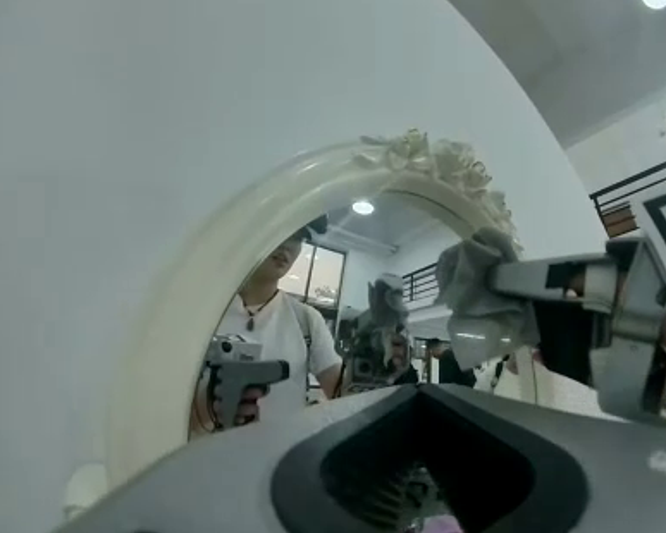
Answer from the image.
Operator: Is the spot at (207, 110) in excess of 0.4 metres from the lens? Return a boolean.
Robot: false
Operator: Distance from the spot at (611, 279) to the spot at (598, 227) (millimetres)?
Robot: 1383 millimetres
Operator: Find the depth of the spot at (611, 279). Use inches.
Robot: 3.7 inches
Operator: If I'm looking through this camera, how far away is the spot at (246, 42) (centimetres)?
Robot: 24.3 centimetres
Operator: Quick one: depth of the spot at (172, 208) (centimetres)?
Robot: 17.8 centimetres
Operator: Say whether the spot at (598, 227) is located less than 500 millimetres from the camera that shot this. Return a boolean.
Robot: false
